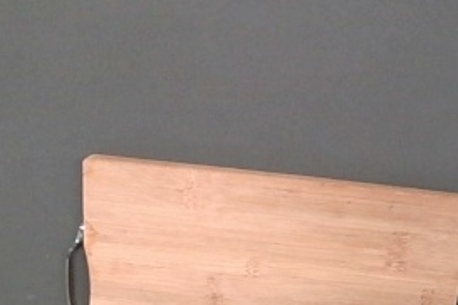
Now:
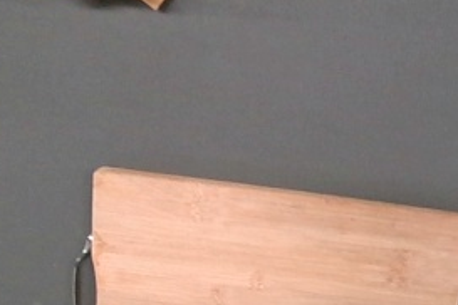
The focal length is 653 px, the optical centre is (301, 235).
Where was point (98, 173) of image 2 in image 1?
[87, 161]
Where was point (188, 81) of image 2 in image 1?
[177, 64]
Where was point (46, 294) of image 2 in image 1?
[38, 286]
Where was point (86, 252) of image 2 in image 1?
[78, 242]
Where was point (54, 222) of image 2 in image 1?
[45, 212]
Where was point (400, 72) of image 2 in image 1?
[394, 50]
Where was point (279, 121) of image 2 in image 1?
[271, 103]
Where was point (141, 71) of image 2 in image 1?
[129, 54]
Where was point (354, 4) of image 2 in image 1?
out of view
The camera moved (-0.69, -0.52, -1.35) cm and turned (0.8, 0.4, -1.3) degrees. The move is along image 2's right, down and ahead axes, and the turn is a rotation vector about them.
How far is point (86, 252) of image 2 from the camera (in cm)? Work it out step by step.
Same point in image 1: (78, 242)
Lens distortion: small
Without the rotation = (78, 242) rotated by (-0.8, -0.4, 1.3) degrees = (73, 246)
Shift in x = 73 - 86 = -13 px
Pixels from centre = 73 - 301 = -228 px
Depth = (focal length × move right - pixels from centre × move ahead) / shift = (653 × (-0.69) - (-228) × (-1.35)) / (-13) = (-450.57 - 307.8) / (-13) = -758.37 / (-13) = 58.3 cm
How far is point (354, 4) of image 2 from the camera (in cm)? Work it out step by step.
Same point in image 1: out of view, so can't triangulate
Depth by eye ≈ 51.8 cm
